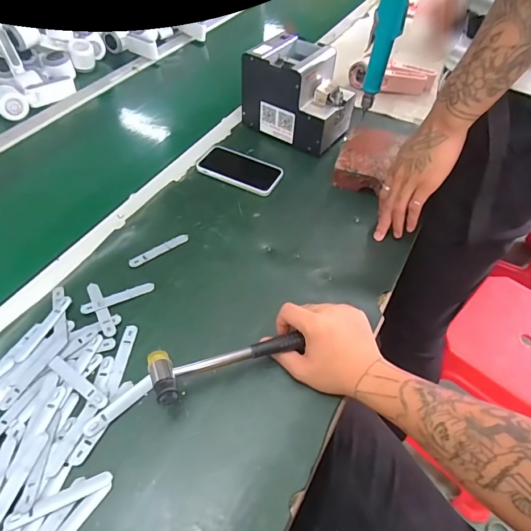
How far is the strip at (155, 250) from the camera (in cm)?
58.8
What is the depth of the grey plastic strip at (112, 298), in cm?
53.1
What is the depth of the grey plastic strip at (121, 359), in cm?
47.4
